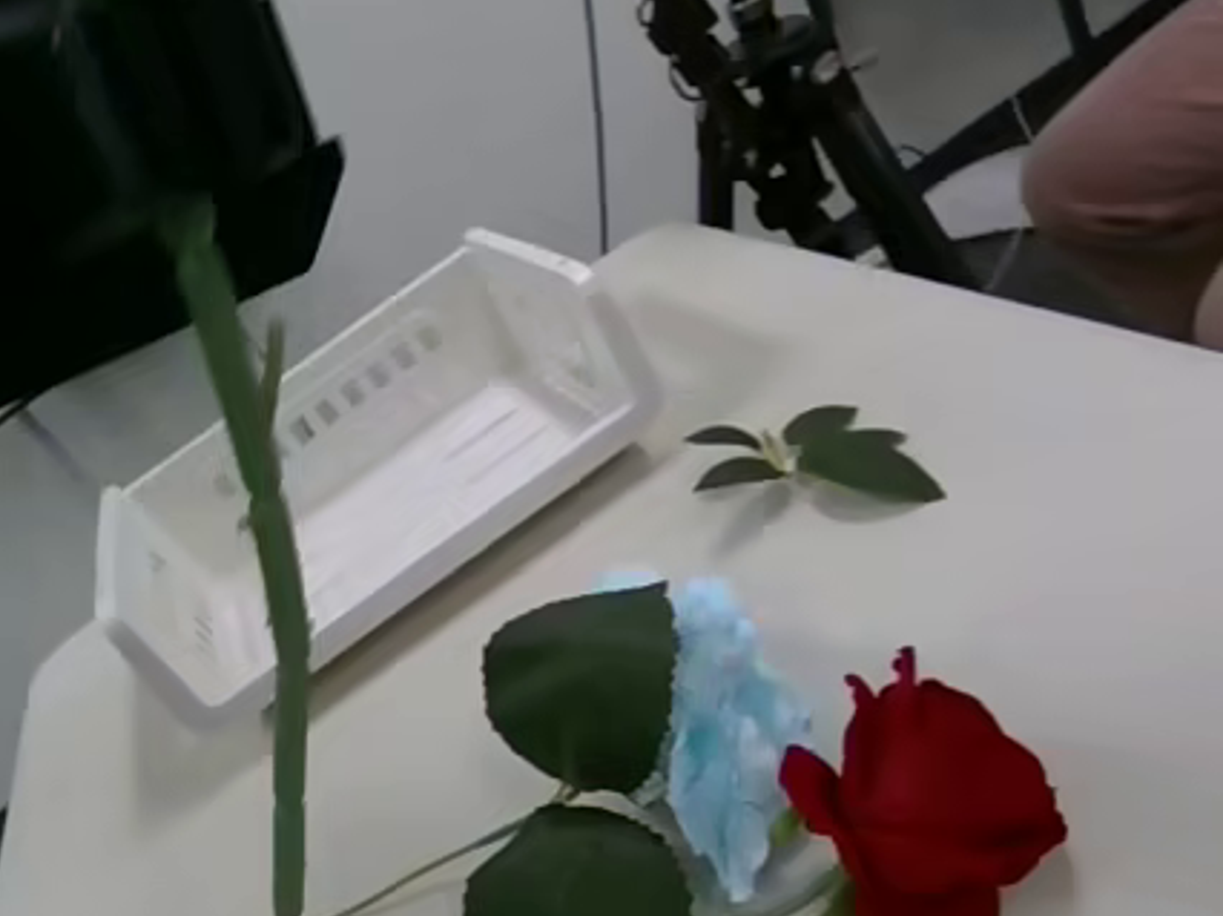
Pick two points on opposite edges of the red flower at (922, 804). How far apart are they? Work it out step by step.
Real size ≈ 7.7 cm
Edge pixels: (844, 901), (992, 719)
Apparent size = √((992 - 844)² + (901 - 719)²) = 235 px
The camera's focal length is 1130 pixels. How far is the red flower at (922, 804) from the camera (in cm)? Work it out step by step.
Depth = focal length × real size / apparent size = 1130 × 7.7 / 235 = 37.0 cm
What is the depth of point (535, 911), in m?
0.431
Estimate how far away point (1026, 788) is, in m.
0.354
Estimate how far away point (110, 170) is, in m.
0.165
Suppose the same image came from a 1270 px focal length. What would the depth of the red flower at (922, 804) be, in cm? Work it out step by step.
Depth = focal length × real size / apparent size = 1270 × 7.7 / 235 = 41.6 cm
